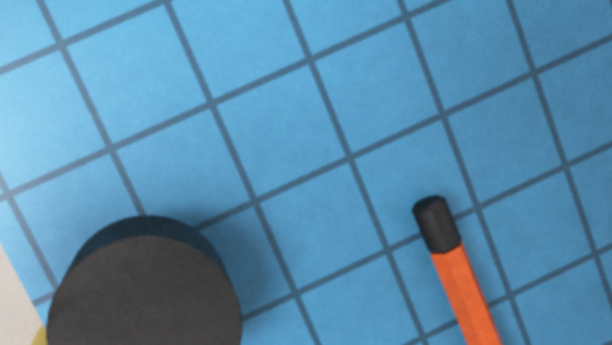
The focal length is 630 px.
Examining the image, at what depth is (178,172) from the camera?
15.7 centimetres

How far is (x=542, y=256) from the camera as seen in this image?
183mm

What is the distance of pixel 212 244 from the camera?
0.529 feet

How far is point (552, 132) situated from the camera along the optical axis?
7.07 inches

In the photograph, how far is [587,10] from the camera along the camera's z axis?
17.8cm

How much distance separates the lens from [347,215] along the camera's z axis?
0.553 feet

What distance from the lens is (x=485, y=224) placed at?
0.178 meters

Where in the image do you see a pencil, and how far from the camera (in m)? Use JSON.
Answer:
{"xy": [482, 334], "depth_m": 0.172}

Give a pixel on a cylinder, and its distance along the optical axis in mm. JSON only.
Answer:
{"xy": [143, 320], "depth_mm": 133}

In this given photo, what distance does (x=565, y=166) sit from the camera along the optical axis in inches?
7.15
